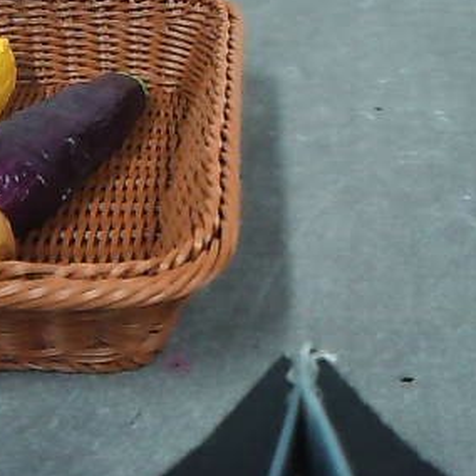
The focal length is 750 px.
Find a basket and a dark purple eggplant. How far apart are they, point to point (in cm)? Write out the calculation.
Basket: pixel (93, 294), depth ≈ 23.0 cm
Dark purple eggplant: pixel (25, 161), depth ≈ 31.5 cm
Difference across the image ≈ 7.0 cm
Depth difference = 31.5 - 23.0 = 8.5 cm
Total distance = √(difference across the image² + depth difference²) = √(7.0² + 8.5²) = 11.0 cm
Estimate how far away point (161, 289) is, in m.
0.237
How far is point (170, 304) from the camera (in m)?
0.258
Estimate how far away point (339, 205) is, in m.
0.392
